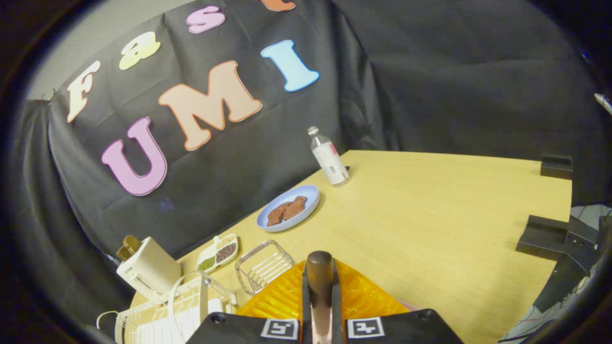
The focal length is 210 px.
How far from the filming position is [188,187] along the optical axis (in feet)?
2.604

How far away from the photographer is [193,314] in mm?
299

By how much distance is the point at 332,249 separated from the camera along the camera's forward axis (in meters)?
0.374

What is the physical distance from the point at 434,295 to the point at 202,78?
43.10 inches

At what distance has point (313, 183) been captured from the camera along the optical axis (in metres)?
0.793

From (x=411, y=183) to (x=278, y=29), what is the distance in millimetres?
1102

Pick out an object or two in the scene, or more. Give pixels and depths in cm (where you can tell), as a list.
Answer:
- spoon (319, 271): 9.2 cm
- wooden table (439, 231): 25.8 cm
- small bottle (328, 156): 61.1 cm
- small wire basket (262, 265)
- white wire dish rack (161, 321)
- cream holder (149, 267)

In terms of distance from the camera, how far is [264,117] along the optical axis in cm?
89.1

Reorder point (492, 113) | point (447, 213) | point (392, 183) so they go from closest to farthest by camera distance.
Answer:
point (447, 213) → point (392, 183) → point (492, 113)

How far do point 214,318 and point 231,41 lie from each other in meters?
1.165

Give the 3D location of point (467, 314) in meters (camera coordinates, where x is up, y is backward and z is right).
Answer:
(-0.168, -0.113, 0.164)

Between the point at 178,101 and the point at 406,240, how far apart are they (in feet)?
3.236

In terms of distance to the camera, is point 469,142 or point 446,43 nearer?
point 446,43

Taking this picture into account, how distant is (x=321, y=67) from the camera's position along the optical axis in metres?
0.948

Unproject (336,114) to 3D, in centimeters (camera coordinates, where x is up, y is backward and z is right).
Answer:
(31.8, -96.1, 14.1)

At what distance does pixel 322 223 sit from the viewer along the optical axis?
0.485 metres

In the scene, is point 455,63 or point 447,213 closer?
point 447,213

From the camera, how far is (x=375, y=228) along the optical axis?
366mm
